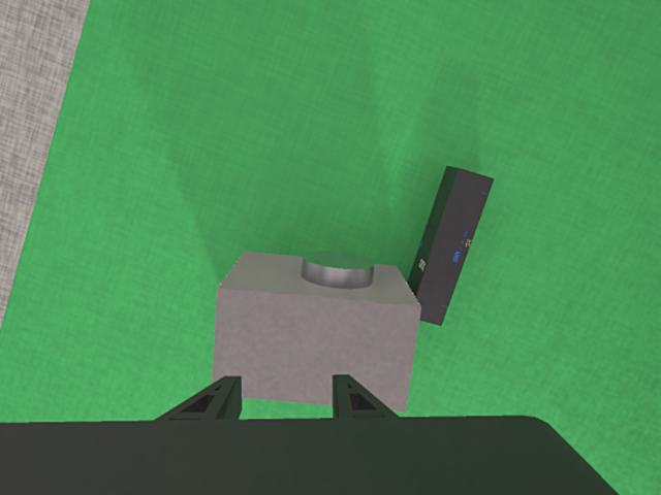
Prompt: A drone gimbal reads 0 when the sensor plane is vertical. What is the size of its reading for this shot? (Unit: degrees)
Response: 78°

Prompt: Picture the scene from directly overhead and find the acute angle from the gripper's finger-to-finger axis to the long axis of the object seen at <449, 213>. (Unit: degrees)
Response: 74°

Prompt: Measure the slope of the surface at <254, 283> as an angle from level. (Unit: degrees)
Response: 90°

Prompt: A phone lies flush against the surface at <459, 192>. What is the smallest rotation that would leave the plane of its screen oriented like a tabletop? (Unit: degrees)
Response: 1°

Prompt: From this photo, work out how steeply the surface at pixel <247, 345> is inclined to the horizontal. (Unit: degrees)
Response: 0°

